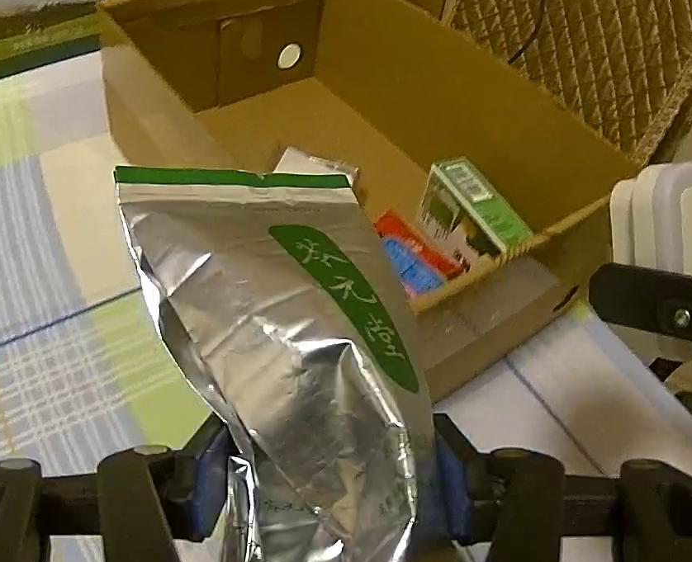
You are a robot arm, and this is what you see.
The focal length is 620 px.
- the green carton @ x=467, y=214/the silver foil pouch @ x=290, y=326 farther from lens: The green carton.
- the open cardboard box @ x=364, y=21 or the checked tablecloth @ x=9, y=276 farther away: The open cardboard box.
- 3D dist the surface at x=127, y=13 to the silver foil pouch @ x=290, y=326: 0.371 m.
- depth reading for the night light @ x=690, y=227: 0.170 m.
